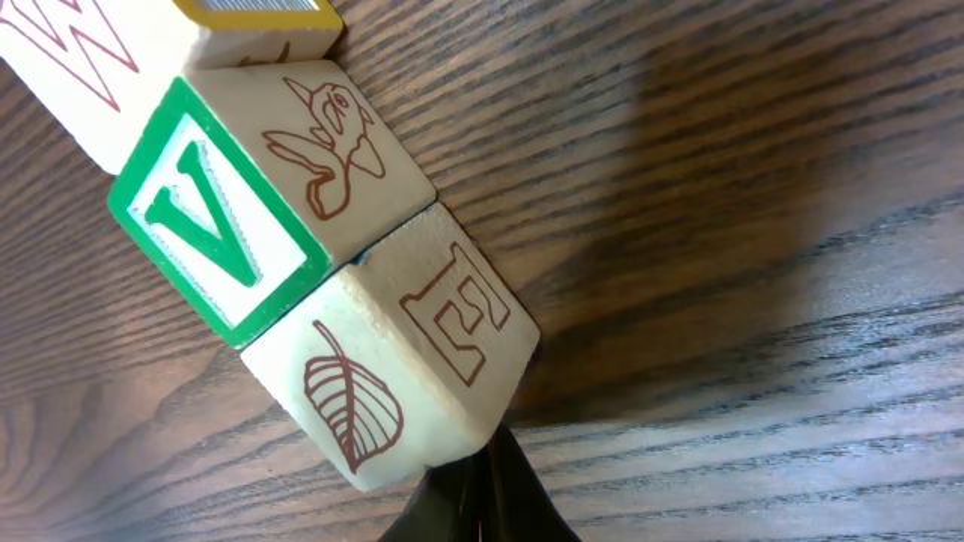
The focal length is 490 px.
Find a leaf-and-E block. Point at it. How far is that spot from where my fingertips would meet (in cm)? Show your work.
Where the fingertips would meet: pixel (476, 448), depth ≈ 9.5 cm
Leaf-and-E block: pixel (401, 362), depth ≈ 6.4 cm
Ahead = object depth - fingertip depth = 6.4 - 9.5 = -3.1 cm
Right of the fingertips ≈ -1.0 cm
Down from the fingertips ≈ -2.3 cm
Straight-line distance = √(ahead² + right² + down²) = √((-3.1)² + (-1.0)² + (-2.3)²) = 4.0 cm
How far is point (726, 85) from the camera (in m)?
0.07
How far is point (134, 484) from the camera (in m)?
0.19
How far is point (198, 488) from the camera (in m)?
0.17
